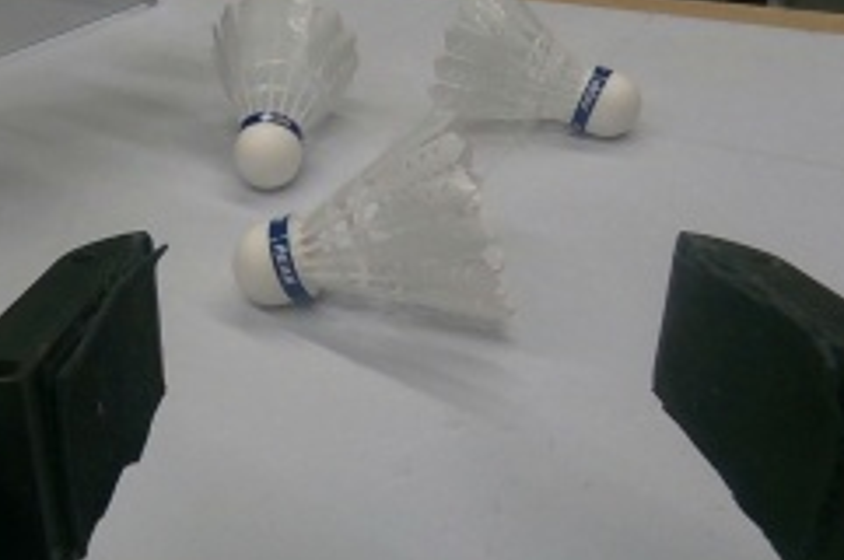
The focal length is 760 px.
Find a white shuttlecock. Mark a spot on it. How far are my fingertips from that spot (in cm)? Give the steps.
Where the fingertips would meet: pixel (408, 306), depth ≈ 11.2 cm
White shuttlecock: pixel (285, 43), depth ≈ 30.6 cm
Ahead = object depth - fingertip depth = 30.6 - 11.2 = 19.4 cm
Right of the fingertips ≈ -3.4 cm
Down from the fingertips ≈ -9.4 cm
Straight-line distance = √(ahead² + right² + down²) = √(19.4² + (-3.4)² + (-9.4)²) = 21.8 cm
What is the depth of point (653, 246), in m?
0.244
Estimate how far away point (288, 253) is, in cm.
21.7
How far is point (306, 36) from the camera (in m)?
0.307
